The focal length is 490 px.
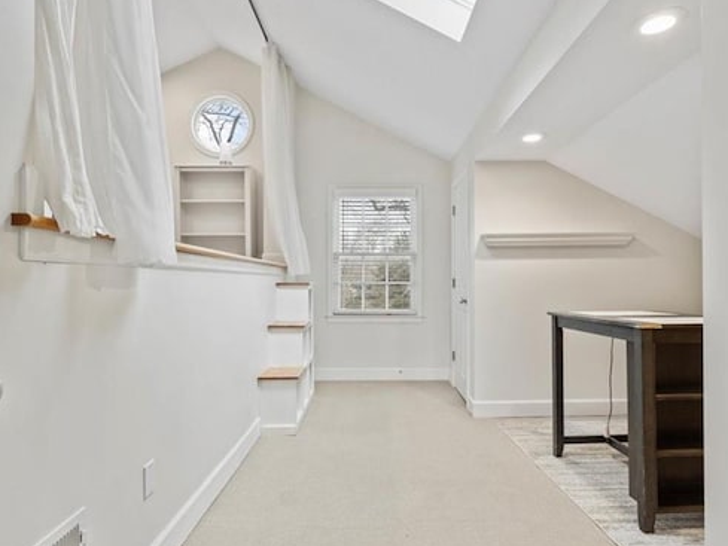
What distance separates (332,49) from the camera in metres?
3.64

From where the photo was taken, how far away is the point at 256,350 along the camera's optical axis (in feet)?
10.7

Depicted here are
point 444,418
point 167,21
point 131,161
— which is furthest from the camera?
point 167,21

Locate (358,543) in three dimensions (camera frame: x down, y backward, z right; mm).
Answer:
(1021, -1849, -21)

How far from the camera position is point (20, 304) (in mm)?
1018

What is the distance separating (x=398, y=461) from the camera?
8.87 feet

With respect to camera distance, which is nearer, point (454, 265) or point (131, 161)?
point (131, 161)

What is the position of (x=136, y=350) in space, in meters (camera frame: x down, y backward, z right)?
(0.24, -1.55, -0.71)

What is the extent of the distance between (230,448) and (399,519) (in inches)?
39.4

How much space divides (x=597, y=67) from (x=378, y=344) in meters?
3.45

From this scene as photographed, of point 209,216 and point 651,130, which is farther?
point 209,216

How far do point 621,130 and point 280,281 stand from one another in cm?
278

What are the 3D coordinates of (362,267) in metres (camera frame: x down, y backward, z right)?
(-0.06, -5.05, -0.01)

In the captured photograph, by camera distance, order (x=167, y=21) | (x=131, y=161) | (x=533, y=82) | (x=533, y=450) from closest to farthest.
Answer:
(x=131, y=161) < (x=533, y=82) < (x=533, y=450) < (x=167, y=21)

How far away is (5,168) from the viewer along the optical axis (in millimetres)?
979

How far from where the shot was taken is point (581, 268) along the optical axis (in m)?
3.63

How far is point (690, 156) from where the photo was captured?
8.81 feet

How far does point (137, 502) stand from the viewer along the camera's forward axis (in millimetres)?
1541

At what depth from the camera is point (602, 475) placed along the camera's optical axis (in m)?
2.50

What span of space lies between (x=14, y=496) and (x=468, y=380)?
10.8 feet

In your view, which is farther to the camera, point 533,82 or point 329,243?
point 329,243

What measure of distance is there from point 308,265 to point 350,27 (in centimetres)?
211

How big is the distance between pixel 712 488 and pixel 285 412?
8.68 feet
